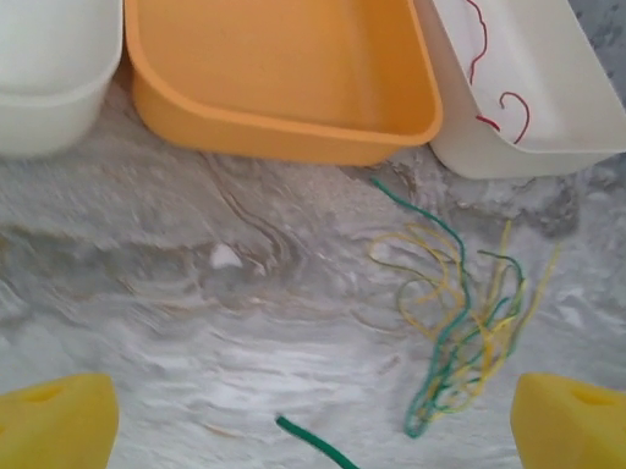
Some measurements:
> Tell me how far it is between the desk at 154,293 and the white tray at 570,134.
About 52.4 centimetres.
> Which has the larger depth value, the orange tray at 276,122 or the white tray at 570,134?
The white tray is more distant.
> how far behind the spot at 396,459, depth-wise, is the spot at 598,215?
By about 23.9 centimetres.
> The spot at 450,308 or the spot at 179,312: which one is farther away from the camera?
The farther one is the spot at 450,308.
> Find the depth of the spot at 207,180.
That's 34.9 centimetres.
> Give me the depth of the desk at 154,293.
30.3 centimetres from the camera.
> If I'm looking through this camera, how far away is the spot at 603,332?
I'd say 49.9 centimetres.
